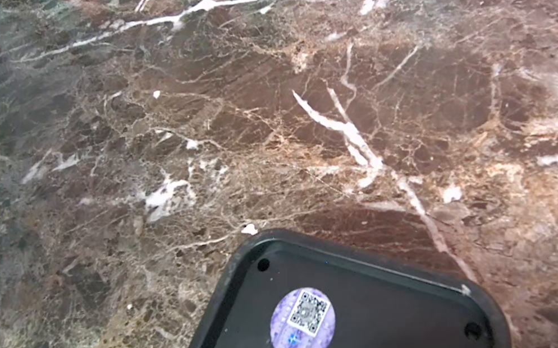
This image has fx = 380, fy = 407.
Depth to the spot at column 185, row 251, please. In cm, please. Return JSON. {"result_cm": 20.7}
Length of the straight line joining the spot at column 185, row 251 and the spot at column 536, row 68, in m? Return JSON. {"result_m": 0.202}
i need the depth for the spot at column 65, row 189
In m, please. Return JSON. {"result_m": 0.271}
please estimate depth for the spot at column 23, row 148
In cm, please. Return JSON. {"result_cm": 31.4}
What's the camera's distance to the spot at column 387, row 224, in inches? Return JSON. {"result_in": 6.6}
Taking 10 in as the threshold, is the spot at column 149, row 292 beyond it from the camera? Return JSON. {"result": false}
